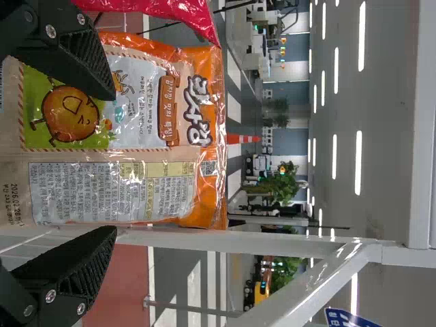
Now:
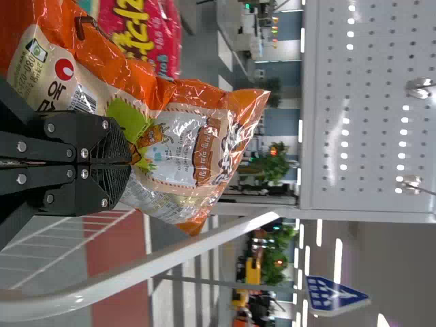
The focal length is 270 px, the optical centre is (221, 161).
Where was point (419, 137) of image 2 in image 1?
out of view
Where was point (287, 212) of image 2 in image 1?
[383, 251]
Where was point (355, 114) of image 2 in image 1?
out of view
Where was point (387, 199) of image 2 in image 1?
out of view
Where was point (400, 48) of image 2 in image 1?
out of view
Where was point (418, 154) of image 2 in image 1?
out of view
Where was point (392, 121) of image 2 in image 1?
out of view
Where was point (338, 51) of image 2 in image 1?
out of view
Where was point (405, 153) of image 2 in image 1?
out of view
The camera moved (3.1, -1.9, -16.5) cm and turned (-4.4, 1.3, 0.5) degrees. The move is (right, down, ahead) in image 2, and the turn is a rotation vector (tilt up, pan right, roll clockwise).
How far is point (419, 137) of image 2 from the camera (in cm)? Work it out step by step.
Match in image 1: out of view, so can't triangulate
Depth by eye ≈ 35.0 cm
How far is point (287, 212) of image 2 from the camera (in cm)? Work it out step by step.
Match in image 1: (383, 251)
Lens distortion: small
With the camera's turn undone = (383, 251) rotated by (4.4, -1.3, -0.5) degrees = (372, 226)
Parallax in x = 372 − 287 = 85 px
Pixels from centre = 372 − 221 = 151 px
Depth = (focal length × move right − pixels from centre × move ahead) ÷ parallax = (270 × 3.1 − 151 × (-16.5)) ÷ 85 = (837 − (-2491.5)) ÷ 85 = 3328.5 ÷ 85 = 39.2 cm
